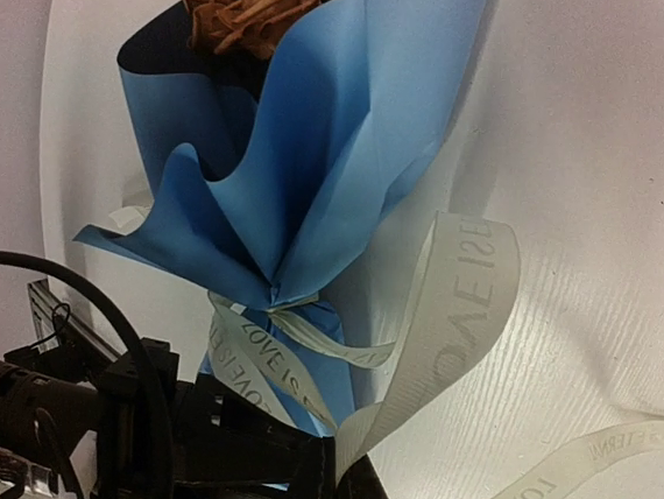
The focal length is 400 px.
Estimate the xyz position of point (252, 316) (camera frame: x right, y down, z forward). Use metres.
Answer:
(-0.044, 0.037, 0.218)

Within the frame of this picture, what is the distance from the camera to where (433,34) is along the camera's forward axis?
0.405ft

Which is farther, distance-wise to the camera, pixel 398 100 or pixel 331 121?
pixel 331 121

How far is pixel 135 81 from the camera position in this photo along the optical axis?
0.522ft

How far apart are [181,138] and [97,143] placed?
0.31 m

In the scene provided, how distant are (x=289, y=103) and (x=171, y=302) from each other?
29.2 cm

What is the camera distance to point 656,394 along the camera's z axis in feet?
0.57

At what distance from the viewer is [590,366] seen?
0.635 feet

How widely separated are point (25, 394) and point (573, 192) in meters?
0.27

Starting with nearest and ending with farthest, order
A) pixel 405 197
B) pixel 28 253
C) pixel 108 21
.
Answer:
pixel 405 197, pixel 108 21, pixel 28 253

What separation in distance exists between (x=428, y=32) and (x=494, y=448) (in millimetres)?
250

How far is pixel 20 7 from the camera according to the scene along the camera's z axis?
412 mm

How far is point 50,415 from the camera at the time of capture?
119 millimetres

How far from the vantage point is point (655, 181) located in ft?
0.52

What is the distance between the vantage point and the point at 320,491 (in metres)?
0.07

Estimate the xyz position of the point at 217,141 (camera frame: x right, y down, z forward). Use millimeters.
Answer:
(-55, -52, 183)

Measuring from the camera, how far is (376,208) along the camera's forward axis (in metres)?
0.17

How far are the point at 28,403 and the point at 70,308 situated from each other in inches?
20.46

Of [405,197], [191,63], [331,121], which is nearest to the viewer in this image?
[331,121]

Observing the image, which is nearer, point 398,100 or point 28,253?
point 398,100

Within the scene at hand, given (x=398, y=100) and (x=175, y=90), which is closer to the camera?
(x=398, y=100)

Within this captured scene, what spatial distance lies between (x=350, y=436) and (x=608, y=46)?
0.702 ft

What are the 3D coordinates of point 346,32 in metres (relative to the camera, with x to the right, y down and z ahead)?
(0.006, -0.085, 0.141)
